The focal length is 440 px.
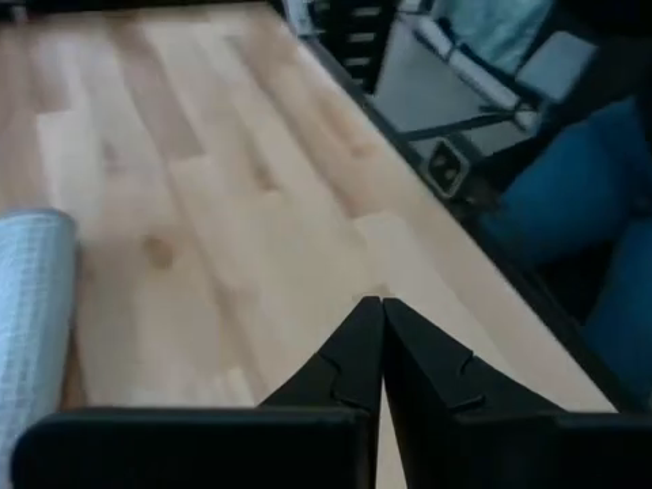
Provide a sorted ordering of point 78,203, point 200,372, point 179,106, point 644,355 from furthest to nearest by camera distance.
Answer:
1. point 644,355
2. point 179,106
3. point 78,203
4. point 200,372

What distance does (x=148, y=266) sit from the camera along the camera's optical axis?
0.38m

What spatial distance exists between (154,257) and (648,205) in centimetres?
80.8

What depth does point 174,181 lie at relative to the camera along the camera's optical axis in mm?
442

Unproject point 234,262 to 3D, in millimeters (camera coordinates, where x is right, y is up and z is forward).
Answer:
(-79, -16, 386)

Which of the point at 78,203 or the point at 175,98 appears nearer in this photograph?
the point at 78,203

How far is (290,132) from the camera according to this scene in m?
0.52

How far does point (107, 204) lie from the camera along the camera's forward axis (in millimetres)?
414

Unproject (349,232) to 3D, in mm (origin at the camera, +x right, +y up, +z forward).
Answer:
(23, 11, 418)

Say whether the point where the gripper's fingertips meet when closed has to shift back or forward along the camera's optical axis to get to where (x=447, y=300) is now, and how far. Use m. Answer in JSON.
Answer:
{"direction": "forward", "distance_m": 0.257}

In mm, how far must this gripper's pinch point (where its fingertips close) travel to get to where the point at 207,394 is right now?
237

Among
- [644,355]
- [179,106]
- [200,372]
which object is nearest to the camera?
[200,372]

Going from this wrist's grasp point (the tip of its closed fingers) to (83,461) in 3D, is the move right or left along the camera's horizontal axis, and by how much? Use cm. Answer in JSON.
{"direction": "left", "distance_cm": 3.4}

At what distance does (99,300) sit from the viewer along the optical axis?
0.35 metres

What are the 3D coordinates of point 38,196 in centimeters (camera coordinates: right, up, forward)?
(-26.2, 4.4, 41.0)

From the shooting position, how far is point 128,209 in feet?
1.35

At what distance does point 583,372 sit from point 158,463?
0.37 meters

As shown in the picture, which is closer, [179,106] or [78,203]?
[78,203]

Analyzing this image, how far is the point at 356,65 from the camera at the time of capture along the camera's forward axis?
0.92 meters

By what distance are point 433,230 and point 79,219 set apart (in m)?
0.33

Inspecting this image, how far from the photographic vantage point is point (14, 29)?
597mm

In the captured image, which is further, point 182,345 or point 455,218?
point 455,218

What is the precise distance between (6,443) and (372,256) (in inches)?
11.15

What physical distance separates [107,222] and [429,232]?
0.30m

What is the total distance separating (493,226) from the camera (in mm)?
413

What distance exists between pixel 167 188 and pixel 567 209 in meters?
0.74

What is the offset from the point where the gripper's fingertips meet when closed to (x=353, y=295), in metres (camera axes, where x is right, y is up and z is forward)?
(0.009, -0.023, 0.265)
